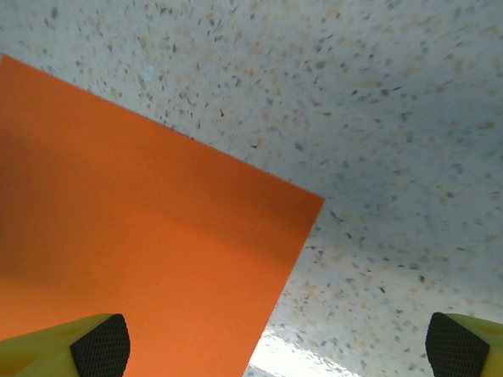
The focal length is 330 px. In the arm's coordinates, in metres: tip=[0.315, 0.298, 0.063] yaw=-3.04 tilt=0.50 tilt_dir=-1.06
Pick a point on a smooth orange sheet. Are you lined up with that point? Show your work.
Smooth orange sheet: at (131, 220)
Where the gripper would land: (303, 285)
Error right in the image ≈ -0.085 m
Error up in the image ≈ 0.029 m
Image right, in the arm's axes = (cos(yaw), sin(yaw)) = (cos(-3.04), sin(-3.04)) = (-0.995, -0.101)
Image up, in the arm's axes = (-sin(yaw), cos(yaw)) = (0.101, -0.995)
Move = error right × image right + error up × image up = -0.085 × (-0.995, -0.101) + 0.029 × (0.101, -0.995) = (0.088, -0.020) m
Target = tip + move = (0.315, 0.298) + (0.088, -0.020) = (0.403, 0.278) m
Length of the move = √(0.088² + (-0.020)²) = 0.090 m
Lined up (within 0.02 m)? 0.090 ≥ 0.02, so no
